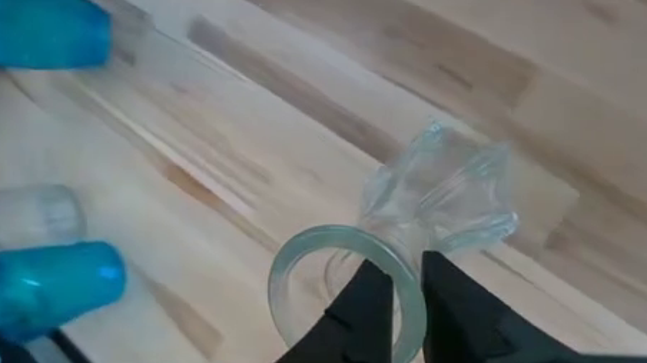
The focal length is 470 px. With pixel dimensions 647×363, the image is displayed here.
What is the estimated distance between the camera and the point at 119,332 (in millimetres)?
424

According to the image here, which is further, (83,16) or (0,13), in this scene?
(83,16)

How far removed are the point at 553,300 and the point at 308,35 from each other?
213 millimetres

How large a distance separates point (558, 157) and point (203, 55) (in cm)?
24.8

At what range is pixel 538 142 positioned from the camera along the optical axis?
9.15 inches

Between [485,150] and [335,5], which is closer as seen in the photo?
[485,150]

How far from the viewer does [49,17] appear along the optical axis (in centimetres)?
34.4

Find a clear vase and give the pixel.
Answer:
[444,195]

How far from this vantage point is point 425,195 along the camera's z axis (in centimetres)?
25.4

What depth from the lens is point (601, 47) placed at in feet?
0.703

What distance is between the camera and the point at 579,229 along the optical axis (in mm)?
226

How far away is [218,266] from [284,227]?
7.1 centimetres

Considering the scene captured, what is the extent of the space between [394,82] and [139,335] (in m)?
0.311

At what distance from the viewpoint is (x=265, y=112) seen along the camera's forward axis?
32.0cm

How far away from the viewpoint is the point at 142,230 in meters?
0.395

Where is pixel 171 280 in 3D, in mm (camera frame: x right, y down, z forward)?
(-122, 81, 383)

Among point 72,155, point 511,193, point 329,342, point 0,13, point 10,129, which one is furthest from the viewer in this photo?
point 10,129

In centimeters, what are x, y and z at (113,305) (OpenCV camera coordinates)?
(-18.6, 11.1, 42.5)
